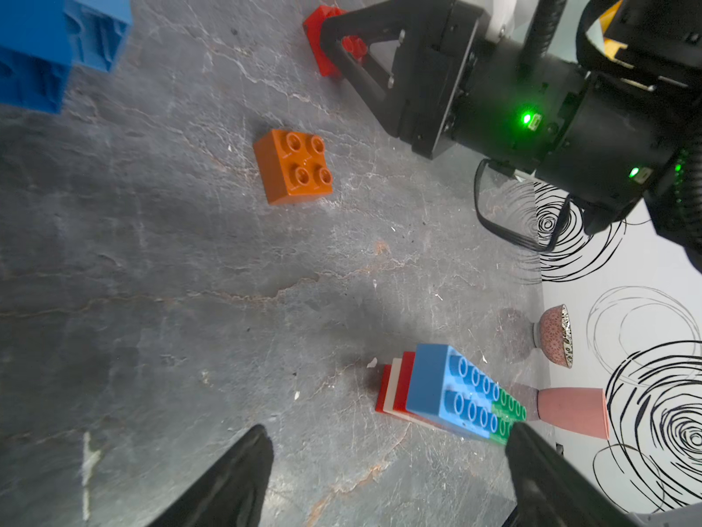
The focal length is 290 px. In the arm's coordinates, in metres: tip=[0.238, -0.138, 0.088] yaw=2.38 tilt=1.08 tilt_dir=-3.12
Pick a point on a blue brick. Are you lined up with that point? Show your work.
Blue brick: pixel (97, 19)
Where the gripper would land if it went straight down: (254, 399)
Gap right in the picture: about -0.076 m
Gap up in the picture: about 0.128 m
Picture right, in the arm's axes = (cos(yaw), sin(yaw)) = (cos(2.38), sin(2.38)) = (-0.724, 0.690)
Picture up, in the arm's axes = (-sin(yaw), cos(yaw)) = (-0.690, -0.724)
Move = gap right * picture right + gap up * picture up = -0.076 * (-0.724, 0.690) + 0.128 * (-0.690, -0.724) = (-0.033, -0.145) m
Goal = tip + move = (0.238, -0.138) + (-0.033, -0.145) = (0.205, -0.283) m
Length of the move = sqrt((-0.033)^2 + (-0.145)^2) = 0.149 m
Lined up (within 0.02 m)? 0.149 >= 0.02, so no
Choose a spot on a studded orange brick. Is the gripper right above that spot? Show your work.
Studded orange brick: pixel (295, 174)
Where the gripper would land if it went straight down: (254, 399)
Gap right in the picture: about 0.000 m
Gap up in the picture: about 0.103 m
Picture right, in the arm's axes = (cos(yaw), sin(yaw)) = (cos(2.38), sin(2.38)) = (-0.724, 0.690)
Picture up, in the arm's axes = (-sin(yaw), cos(yaw)) = (-0.690, -0.724)
Move = gap right * picture right + gap up * picture up = 0.000 * (-0.724, 0.690) + 0.103 * (-0.690, -0.724) = (-0.071, -0.075) m
Goal = tip + move = (0.238, -0.138) + (-0.071, -0.075) = (0.167, -0.213) m
Length of the move = sqrt((-0.071)^2 + (-0.075)^2) = 0.103 m
Lined up (within 0.02 m)? 0.103 >= 0.02, so no
